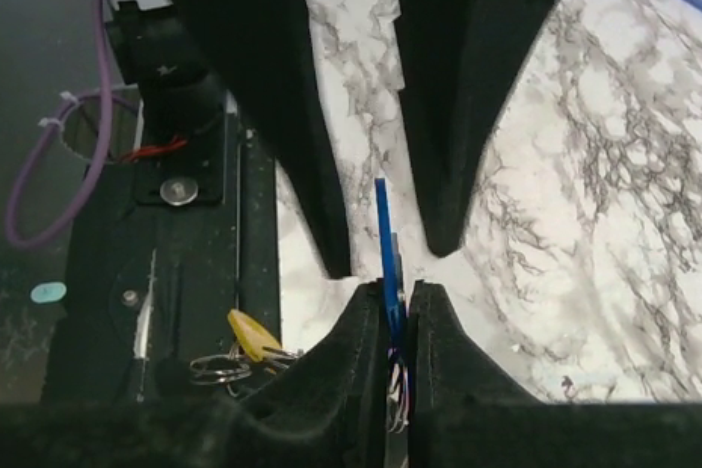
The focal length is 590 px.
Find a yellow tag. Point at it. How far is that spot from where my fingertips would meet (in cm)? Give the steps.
Where the fingertips would meet: at (408, 298), depth: about 14.9 cm
Yellow tag: at (254, 337), depth: about 42.9 cm
Forward = object depth - fingertip depth = 42.9 - 14.9 = 28.0 cm
Right of the fingertips: about -12.3 cm
Down from the fingertips: about 6.6 cm
Distance = sqrt(forward^2 + right^2 + down^2) = sqrt(28.0^2 + (-12.3)^2 + 6.6^2) = 31.3 cm
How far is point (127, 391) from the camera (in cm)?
39.8
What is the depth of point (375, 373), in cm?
9.6
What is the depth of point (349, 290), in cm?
46.9
